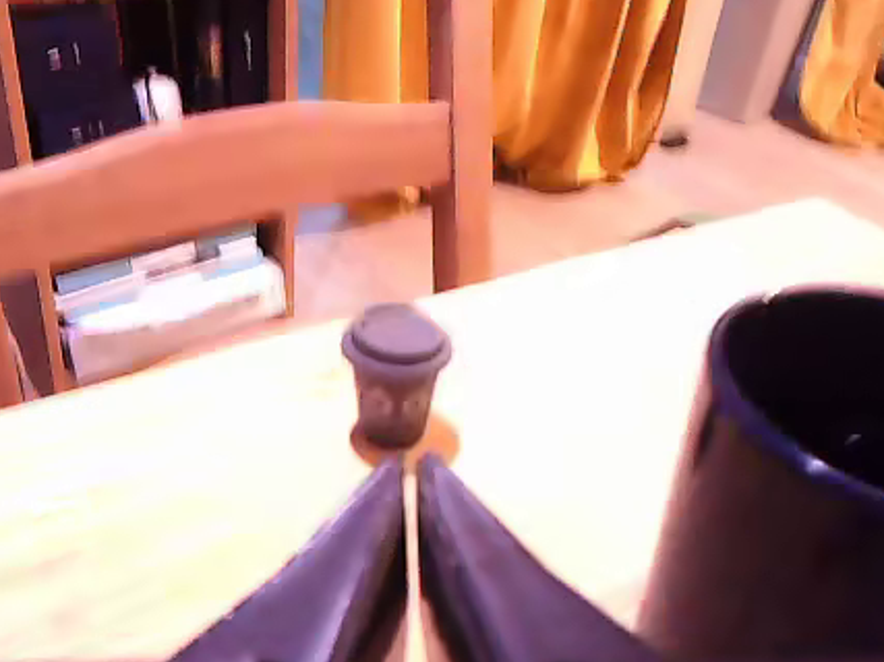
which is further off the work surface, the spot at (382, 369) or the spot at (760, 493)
spot at (760, 493)

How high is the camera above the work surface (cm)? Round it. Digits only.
21

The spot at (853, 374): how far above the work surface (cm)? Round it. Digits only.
7

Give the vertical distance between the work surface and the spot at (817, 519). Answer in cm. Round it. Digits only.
9

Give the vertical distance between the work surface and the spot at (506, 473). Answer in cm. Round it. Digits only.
0

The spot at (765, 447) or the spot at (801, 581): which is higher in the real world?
spot at (765, 447)

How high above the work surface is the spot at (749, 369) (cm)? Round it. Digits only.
8

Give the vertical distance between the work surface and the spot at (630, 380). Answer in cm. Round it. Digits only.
0

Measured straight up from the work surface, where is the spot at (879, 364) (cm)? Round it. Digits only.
8

